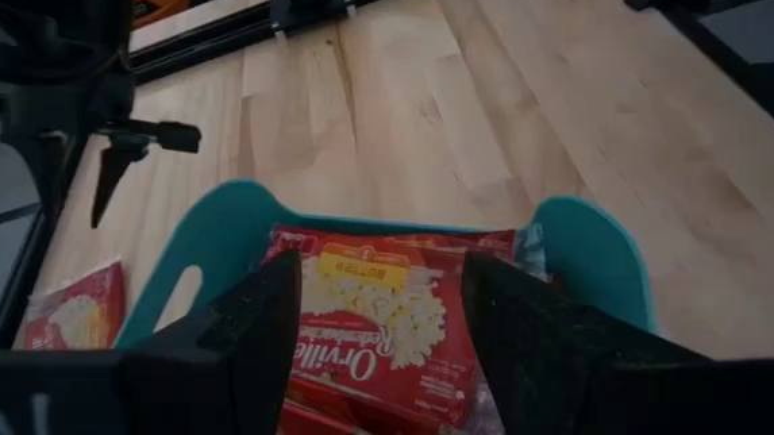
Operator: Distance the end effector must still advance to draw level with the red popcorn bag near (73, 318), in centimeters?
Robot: 25.7 cm forward.
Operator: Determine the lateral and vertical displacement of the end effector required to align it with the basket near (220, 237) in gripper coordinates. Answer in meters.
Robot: Move the gripper 0.106 m left and 0.085 m down.
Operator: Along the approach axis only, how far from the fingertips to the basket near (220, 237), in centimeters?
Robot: 20.0 cm more.
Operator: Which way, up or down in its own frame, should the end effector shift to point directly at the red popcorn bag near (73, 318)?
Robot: Move down.
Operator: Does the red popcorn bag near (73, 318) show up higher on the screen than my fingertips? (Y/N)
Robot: N.
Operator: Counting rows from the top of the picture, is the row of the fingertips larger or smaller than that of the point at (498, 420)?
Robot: The row number is smaller for the fingertips.
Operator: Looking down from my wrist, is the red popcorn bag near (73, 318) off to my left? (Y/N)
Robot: Y
